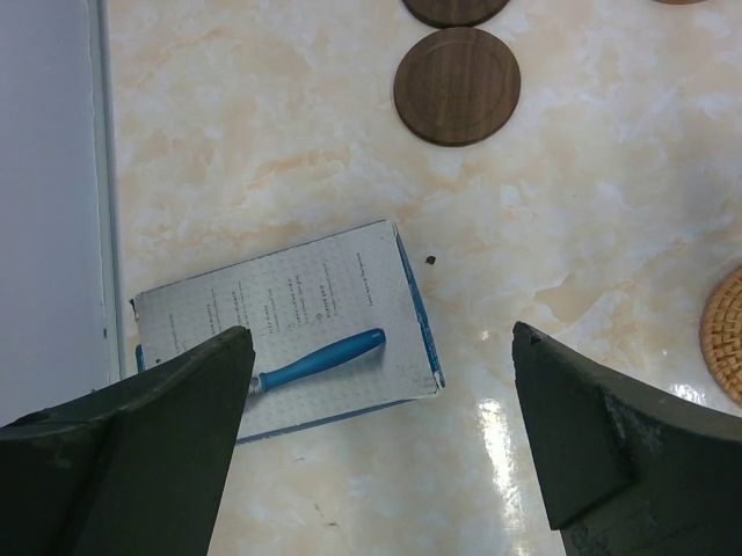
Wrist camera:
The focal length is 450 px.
Vertical direction of the light tan woven round coaster at (722, 315) from the dark brown round coaster at (457, 81) in the frame: down
With the camera unmoved, the horizontal direction the light tan woven round coaster at (722, 315) must move in to be centred is left.
The correct sideways move for the gripper to avoid the dark brown round coaster at (457, 81) is to the left.
